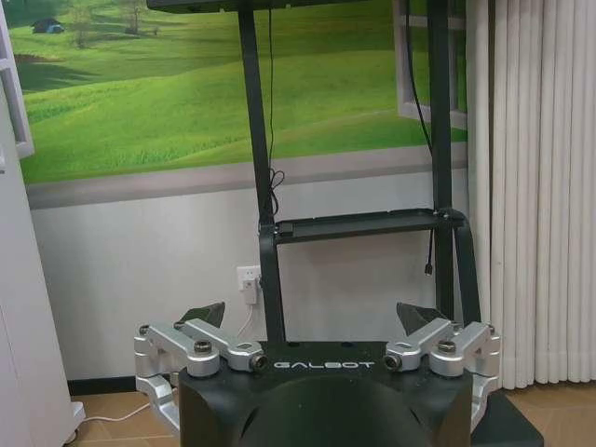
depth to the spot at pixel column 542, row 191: 1.03 m.
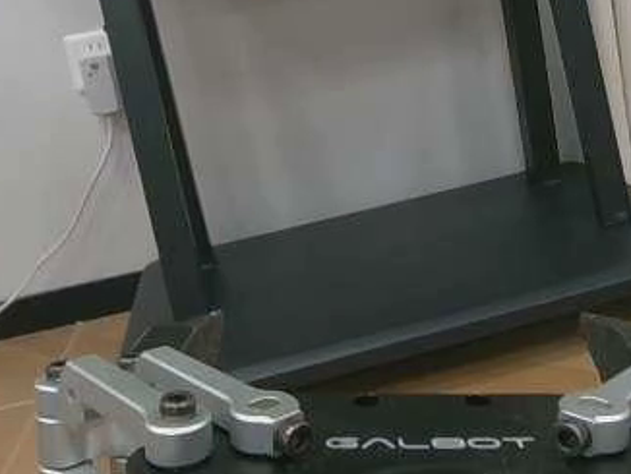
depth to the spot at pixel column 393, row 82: 1.17 m.
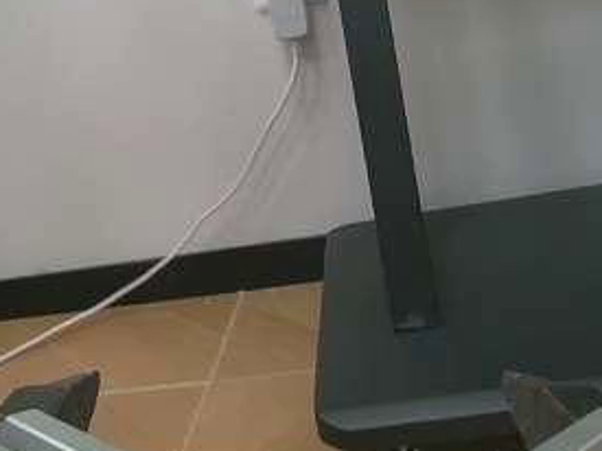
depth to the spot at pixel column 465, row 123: 1.04 m.
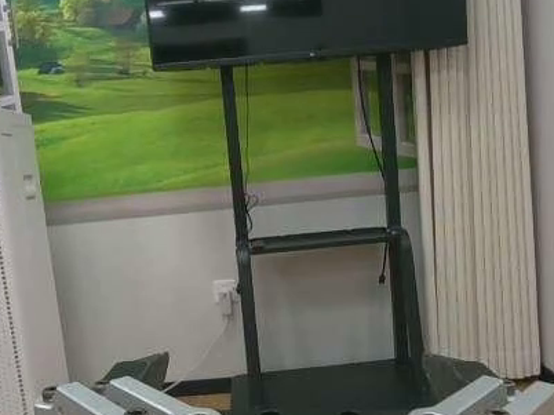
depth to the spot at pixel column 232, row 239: 1.97 m.
